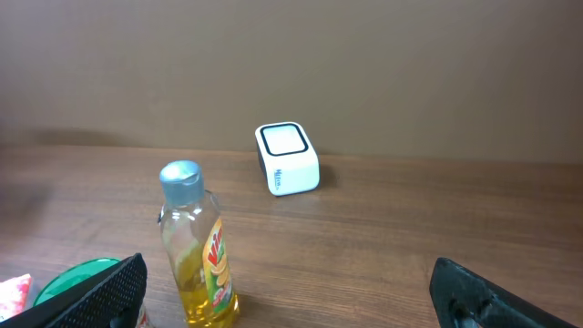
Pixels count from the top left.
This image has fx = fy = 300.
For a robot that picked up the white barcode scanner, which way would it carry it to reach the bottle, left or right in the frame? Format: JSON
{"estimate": "left"}
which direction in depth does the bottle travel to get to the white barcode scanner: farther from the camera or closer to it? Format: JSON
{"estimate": "farther"}
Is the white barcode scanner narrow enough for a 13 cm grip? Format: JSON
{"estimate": true}
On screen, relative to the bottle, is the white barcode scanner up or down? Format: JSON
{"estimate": "up"}
